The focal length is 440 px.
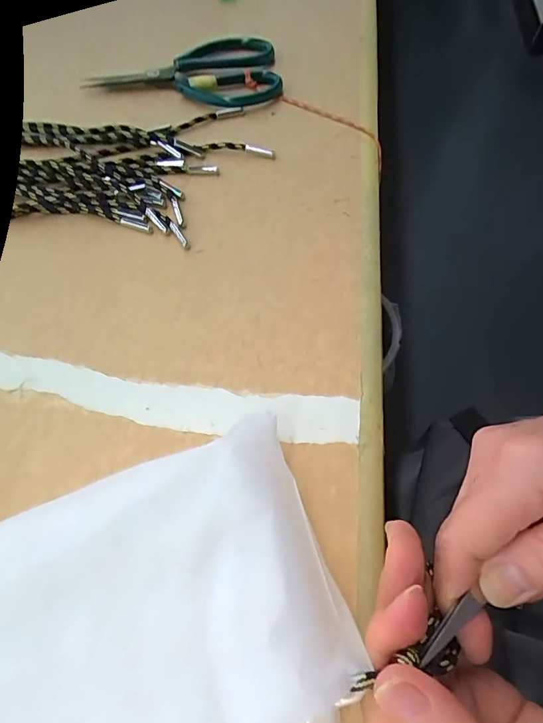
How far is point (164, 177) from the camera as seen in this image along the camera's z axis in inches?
13.58

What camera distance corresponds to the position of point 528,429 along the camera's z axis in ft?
0.627

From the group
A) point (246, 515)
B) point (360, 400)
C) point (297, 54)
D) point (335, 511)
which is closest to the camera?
point (246, 515)

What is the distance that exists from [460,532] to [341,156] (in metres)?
0.295

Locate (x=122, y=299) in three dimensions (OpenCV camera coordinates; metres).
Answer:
(-0.098, -0.041, 0.287)

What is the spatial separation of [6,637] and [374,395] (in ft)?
0.652

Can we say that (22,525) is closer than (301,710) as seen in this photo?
No

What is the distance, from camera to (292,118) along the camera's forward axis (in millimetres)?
384

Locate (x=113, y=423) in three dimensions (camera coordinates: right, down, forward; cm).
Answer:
(-9.0, 3.5, 24.7)

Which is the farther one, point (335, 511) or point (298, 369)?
point (298, 369)

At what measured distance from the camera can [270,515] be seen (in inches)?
7.06

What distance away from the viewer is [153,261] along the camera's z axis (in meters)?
0.305

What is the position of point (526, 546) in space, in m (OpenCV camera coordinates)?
(0.101, 0.073, 0.172)

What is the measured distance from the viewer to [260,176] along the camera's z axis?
0.349m

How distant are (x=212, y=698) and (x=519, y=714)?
0.414ft

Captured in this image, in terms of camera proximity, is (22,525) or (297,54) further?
(297,54)

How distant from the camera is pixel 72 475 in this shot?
0.233 meters

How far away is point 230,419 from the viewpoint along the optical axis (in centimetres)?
24.5

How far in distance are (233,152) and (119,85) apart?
0.149 metres

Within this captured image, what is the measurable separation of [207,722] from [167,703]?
15 millimetres

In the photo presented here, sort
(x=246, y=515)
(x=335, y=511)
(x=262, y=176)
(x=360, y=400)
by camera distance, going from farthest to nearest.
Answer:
(x=262, y=176) > (x=360, y=400) > (x=335, y=511) > (x=246, y=515)

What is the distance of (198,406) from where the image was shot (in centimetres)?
25.0

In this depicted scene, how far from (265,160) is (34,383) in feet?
0.800
